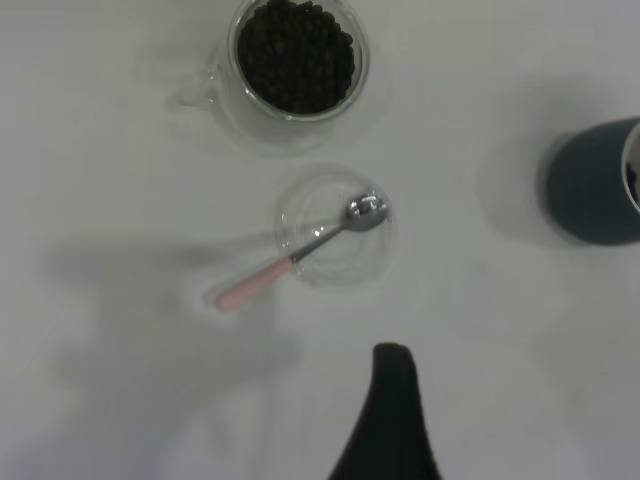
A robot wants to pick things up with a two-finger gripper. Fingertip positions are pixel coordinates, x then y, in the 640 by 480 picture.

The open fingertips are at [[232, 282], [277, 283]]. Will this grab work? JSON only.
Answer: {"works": false, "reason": "finger_hits_object"}

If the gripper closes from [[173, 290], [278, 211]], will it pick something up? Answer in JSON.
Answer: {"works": false, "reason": "misses"}

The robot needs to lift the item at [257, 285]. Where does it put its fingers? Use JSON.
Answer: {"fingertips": [[243, 264], [267, 302]]}

